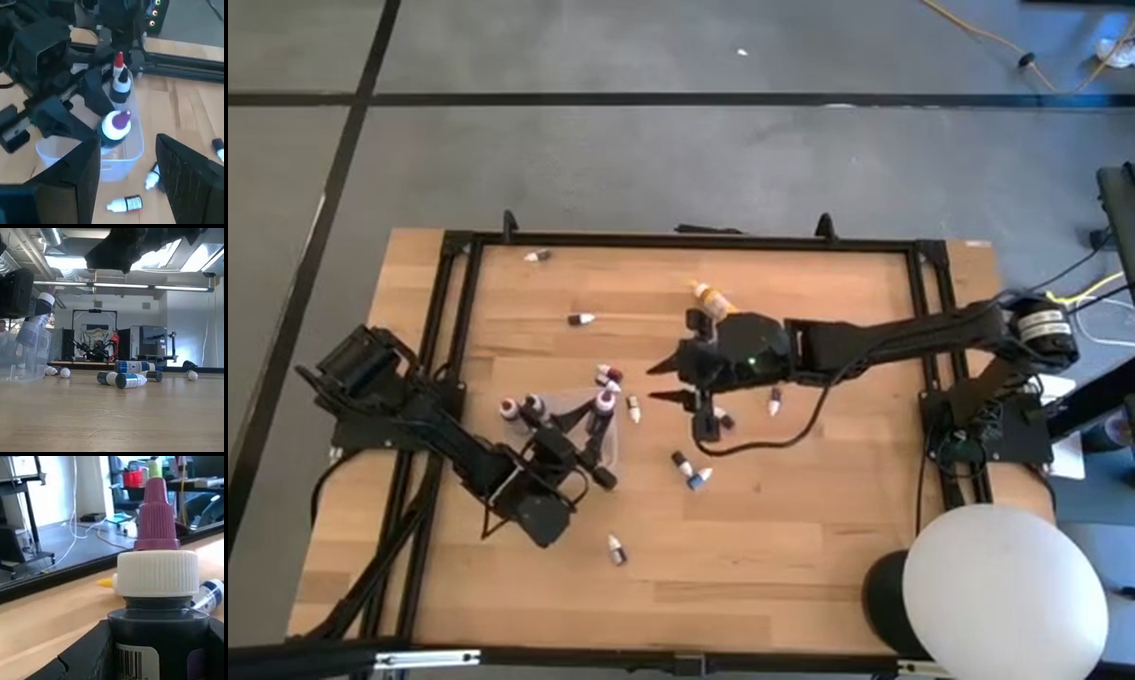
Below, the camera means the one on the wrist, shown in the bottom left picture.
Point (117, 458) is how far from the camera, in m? 5.250 m
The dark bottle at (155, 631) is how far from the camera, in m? 0.088 m
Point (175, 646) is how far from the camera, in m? 0.088 m
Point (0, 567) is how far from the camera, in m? 3.547 m
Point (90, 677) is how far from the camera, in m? 0.064 m
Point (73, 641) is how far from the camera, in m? 0.336 m
